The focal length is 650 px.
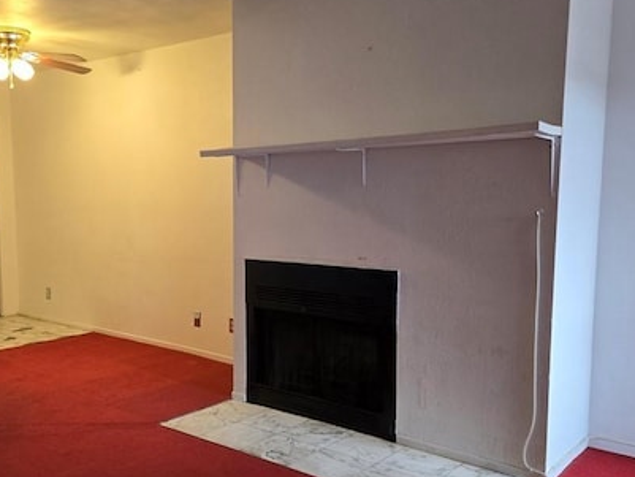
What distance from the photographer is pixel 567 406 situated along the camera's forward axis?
309 centimetres

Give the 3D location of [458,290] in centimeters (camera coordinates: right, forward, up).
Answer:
(64, 308, -24)

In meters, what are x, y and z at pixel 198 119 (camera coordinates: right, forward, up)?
(-0.88, 4.80, 0.88)

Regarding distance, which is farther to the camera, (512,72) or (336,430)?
(336,430)

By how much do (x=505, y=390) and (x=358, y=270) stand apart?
91cm

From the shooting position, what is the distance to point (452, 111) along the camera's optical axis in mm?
3069

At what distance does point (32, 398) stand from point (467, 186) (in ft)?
9.28

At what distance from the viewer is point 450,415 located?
124 inches

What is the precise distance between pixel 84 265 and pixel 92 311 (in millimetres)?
424

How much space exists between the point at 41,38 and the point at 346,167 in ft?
8.86

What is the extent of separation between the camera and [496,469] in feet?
9.87

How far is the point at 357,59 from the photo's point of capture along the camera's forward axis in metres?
3.36

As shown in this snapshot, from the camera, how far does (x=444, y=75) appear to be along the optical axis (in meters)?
3.09

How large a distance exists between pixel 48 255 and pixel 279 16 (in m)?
3.73

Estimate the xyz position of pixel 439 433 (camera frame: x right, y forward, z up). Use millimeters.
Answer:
(580, 3180, -937)

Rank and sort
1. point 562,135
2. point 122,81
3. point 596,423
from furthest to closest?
point 122,81
point 596,423
point 562,135

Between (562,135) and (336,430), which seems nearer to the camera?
(562,135)

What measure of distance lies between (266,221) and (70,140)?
114 inches

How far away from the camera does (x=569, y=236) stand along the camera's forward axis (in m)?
2.96

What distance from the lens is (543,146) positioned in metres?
2.83

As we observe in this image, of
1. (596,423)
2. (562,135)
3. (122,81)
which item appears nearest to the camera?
(562,135)

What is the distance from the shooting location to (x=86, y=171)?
5.66 m
